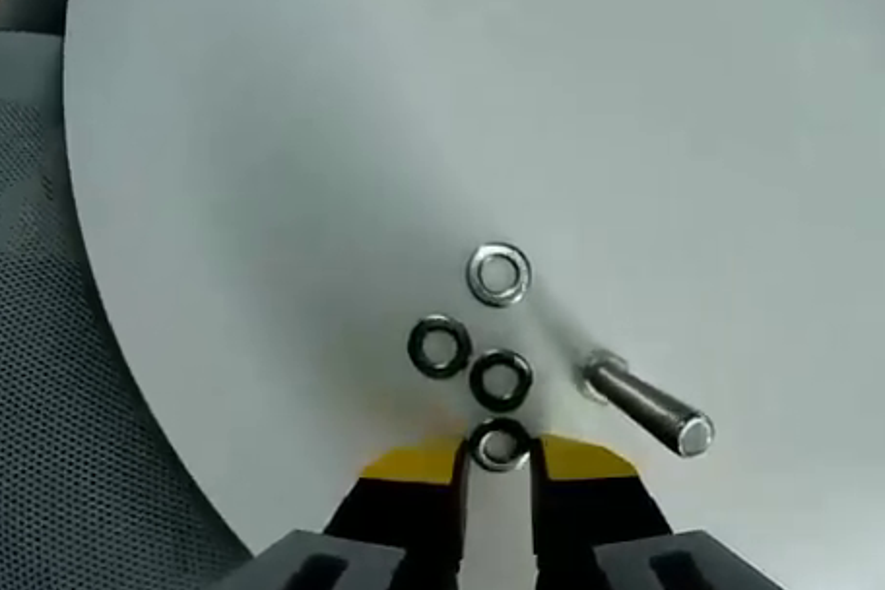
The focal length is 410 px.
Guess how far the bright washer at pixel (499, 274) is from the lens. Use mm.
125
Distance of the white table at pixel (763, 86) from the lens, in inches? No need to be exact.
5
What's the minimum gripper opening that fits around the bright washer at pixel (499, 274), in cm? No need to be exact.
2
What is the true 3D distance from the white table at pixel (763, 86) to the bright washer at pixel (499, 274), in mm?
138
